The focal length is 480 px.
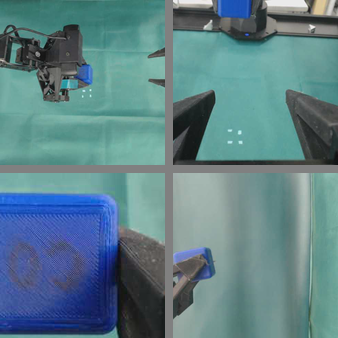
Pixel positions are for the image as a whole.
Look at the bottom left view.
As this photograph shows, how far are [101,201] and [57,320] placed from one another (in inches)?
1.43

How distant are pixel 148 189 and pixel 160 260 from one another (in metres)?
0.321

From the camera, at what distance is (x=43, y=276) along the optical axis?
0.457 feet

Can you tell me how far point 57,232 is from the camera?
0.456ft

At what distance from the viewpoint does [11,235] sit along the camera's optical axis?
0.451ft

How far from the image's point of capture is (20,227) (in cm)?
13.8

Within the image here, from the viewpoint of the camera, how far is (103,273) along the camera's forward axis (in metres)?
0.140

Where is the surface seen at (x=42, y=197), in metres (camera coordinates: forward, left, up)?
(0.138, 0.011, 0.017)

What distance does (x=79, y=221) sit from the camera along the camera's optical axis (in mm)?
139

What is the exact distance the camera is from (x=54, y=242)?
0.139 meters

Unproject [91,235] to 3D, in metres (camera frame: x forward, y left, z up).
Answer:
(0.140, -0.003, 0.006)

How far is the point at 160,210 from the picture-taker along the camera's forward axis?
437 millimetres

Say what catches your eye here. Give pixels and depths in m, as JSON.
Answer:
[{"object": "small bright blue rounded-edge cube", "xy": [44, 263], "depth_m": 0.139}]
